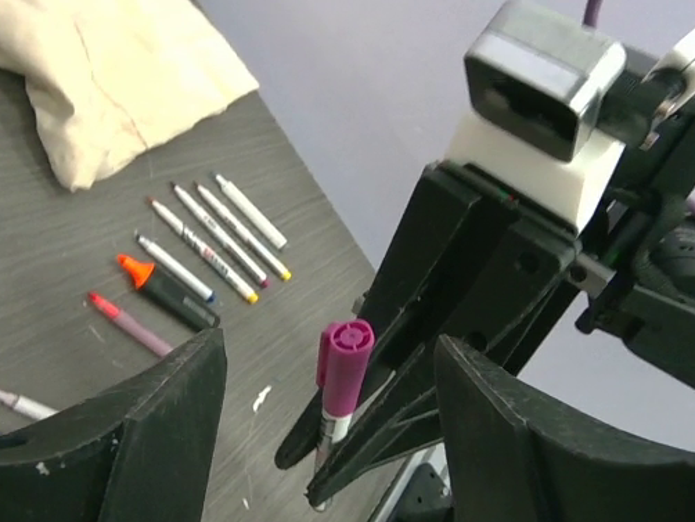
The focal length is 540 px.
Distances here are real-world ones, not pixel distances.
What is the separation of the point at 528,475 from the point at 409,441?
0.477 ft

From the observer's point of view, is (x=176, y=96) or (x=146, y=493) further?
(x=176, y=96)

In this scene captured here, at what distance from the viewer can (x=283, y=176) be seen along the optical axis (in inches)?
25.90

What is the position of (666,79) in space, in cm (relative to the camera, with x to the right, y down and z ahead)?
(9.6, -5.5, 16.6)

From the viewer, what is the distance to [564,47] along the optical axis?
0.162m

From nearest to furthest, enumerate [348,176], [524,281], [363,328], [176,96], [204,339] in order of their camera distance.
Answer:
[204,339] < [363,328] < [524,281] < [176,96] < [348,176]

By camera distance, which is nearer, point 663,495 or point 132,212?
point 663,495

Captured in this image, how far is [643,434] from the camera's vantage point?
682 millimetres

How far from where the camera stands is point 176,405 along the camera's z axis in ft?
0.337

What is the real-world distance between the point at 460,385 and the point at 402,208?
0.610 m

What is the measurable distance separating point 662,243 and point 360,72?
50.2 cm

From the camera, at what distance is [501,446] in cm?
9.1

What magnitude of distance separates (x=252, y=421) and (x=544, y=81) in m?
0.372

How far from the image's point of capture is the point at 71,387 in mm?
357

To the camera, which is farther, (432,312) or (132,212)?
(132,212)

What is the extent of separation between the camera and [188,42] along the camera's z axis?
569 millimetres

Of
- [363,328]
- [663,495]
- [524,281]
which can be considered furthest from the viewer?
[524,281]

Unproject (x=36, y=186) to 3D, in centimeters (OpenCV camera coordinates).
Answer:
(-23.9, -5.8, 41.2)

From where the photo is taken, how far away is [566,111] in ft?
0.534

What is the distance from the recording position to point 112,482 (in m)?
0.073

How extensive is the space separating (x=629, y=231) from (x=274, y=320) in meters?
0.345

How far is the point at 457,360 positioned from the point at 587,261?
0.316 feet

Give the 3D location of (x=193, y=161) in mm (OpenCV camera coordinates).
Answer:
(-158, -102, 555)
